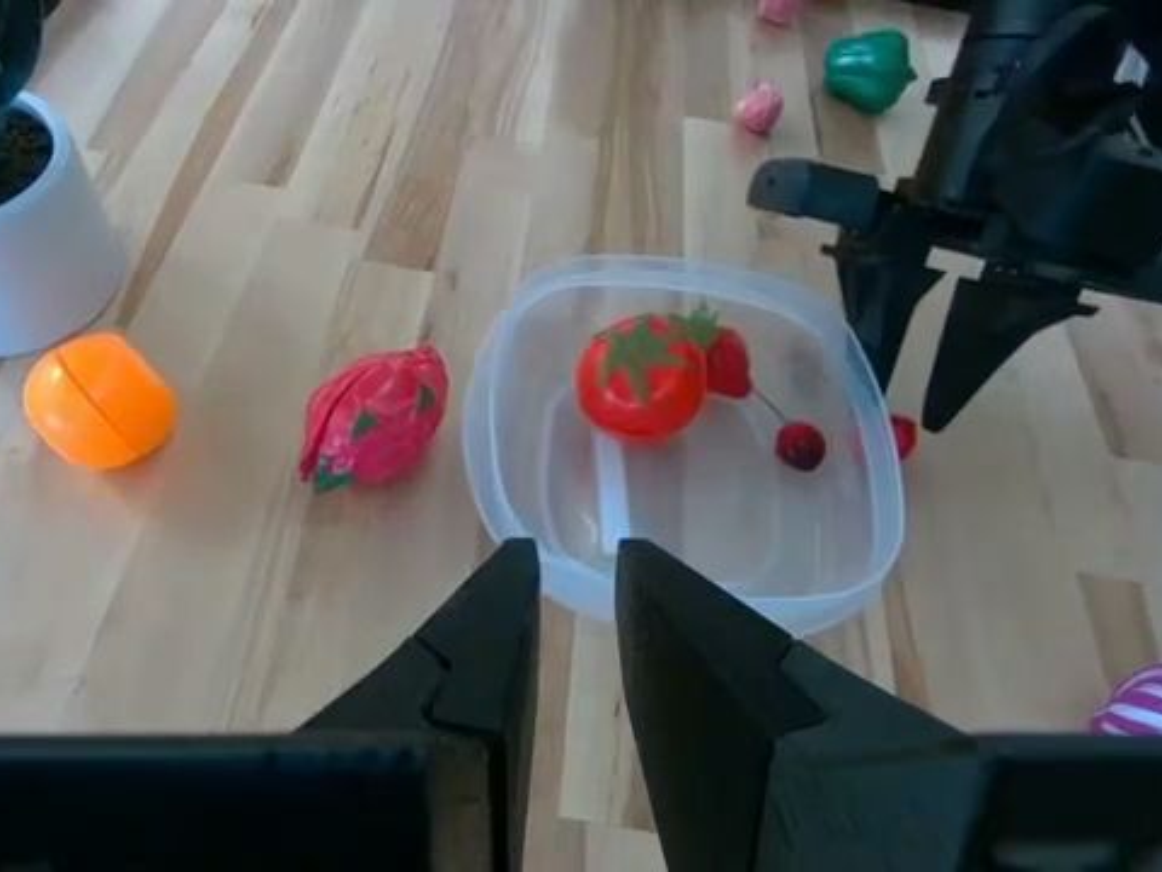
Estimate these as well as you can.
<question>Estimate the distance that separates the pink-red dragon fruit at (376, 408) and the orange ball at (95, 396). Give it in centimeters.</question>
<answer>10.3 cm</answer>
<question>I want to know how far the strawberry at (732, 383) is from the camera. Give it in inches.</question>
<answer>13.8 in</answer>
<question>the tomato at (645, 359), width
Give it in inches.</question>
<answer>2.1 in</answer>
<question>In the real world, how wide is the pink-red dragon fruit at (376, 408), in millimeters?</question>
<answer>55 mm</answer>
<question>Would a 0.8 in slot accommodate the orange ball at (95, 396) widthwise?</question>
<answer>no</answer>
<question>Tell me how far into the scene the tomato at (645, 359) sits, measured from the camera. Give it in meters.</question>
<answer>0.328 m</answer>
